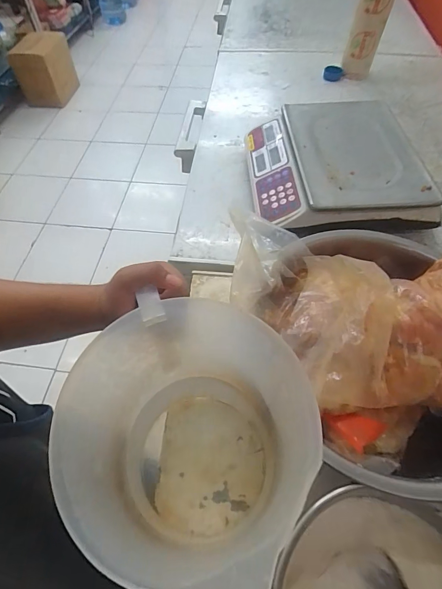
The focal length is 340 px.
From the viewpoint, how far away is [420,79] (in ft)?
3.272

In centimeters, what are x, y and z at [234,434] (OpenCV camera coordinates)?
(1.7, 18.8, 47.9)

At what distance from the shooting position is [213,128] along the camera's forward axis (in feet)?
2.958

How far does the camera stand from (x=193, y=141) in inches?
33.88

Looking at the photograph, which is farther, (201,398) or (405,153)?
(405,153)

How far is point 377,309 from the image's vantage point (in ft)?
1.369

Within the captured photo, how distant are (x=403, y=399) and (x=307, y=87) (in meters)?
0.962

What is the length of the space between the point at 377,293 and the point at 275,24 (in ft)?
4.333

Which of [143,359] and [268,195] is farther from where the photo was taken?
[268,195]

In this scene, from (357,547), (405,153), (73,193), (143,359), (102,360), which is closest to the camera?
(102,360)

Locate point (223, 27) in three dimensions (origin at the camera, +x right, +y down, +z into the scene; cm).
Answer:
(0.8, -106.3, 126.2)

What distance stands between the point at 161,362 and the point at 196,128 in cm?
74.7

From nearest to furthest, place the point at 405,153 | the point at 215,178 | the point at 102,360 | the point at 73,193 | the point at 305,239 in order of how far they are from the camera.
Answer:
the point at 102,360 → the point at 305,239 → the point at 405,153 → the point at 215,178 → the point at 73,193

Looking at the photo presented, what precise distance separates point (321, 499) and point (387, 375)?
0.160 meters

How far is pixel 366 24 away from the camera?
88.5 cm

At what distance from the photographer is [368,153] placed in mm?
647

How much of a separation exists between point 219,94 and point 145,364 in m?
0.937

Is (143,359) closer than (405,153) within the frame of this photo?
Yes

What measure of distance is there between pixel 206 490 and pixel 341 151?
2.020 ft

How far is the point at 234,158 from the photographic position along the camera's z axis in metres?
0.821

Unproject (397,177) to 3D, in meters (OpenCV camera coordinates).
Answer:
(0.320, -0.217, 0.622)

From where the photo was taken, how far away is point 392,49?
3.586 ft

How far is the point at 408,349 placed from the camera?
415 mm
